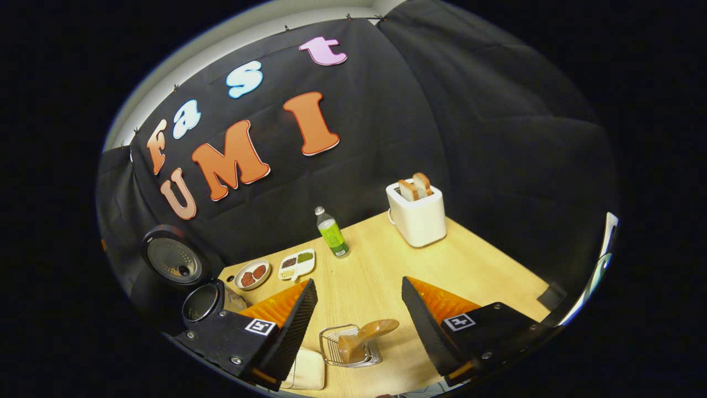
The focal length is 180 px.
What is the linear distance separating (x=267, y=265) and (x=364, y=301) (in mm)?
505

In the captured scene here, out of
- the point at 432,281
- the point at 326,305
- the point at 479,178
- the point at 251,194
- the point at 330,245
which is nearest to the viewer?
the point at 432,281

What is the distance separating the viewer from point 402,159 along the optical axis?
2.500ft

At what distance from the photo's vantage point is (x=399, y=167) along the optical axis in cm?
77.4

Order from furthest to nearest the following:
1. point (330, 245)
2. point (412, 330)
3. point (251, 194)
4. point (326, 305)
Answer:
1. point (251, 194)
2. point (330, 245)
3. point (326, 305)
4. point (412, 330)

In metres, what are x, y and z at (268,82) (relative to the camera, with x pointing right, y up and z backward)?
(-0.386, 0.614, -0.540)

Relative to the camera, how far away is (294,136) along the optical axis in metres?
0.66

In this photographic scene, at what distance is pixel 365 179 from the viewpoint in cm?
77.3

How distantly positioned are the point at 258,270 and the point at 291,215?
0.33m

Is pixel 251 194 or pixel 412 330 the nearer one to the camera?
pixel 412 330

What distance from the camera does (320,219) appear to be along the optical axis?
0.54 meters

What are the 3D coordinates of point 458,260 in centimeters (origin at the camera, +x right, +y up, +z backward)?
(25.7, -16.1, -35.8)

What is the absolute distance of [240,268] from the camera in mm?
738

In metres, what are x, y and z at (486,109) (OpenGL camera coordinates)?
(0.499, 0.400, -0.429)

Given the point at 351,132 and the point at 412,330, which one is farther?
the point at 351,132

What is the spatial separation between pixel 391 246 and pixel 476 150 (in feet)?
1.86

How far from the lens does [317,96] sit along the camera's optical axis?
61.4 centimetres

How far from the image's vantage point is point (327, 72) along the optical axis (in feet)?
1.89

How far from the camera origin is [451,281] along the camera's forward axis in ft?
1.02

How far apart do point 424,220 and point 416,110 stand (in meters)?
0.61

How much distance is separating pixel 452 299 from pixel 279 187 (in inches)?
29.87

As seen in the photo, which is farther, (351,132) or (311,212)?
(311,212)

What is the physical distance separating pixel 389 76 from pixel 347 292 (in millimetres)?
970
